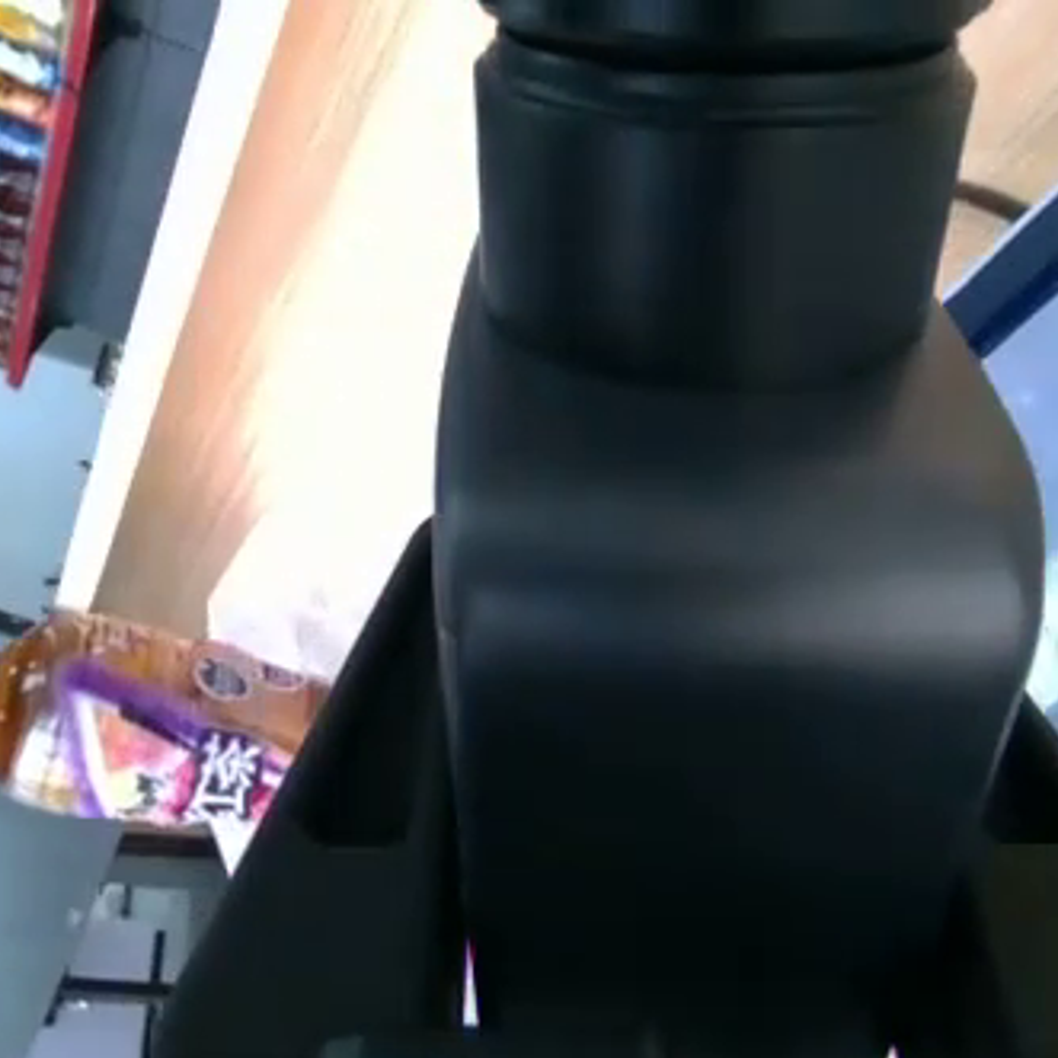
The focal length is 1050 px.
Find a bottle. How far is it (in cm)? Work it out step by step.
Pixel: (87, 720)
Edges: (77, 814), (123, 621)
Size in pixels = √((123 - 77)² + (814 - 621)²) = 198 px
Real size ≈ 6.1 cm
Distance from the camera = focal length · real size / size in pixels = 1050 · 6.1 / 198 = 32.3 cm
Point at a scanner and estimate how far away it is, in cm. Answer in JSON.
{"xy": [717, 481], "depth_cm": 6.1}
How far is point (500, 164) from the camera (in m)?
0.07
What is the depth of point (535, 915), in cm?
7.6
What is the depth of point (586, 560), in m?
0.06
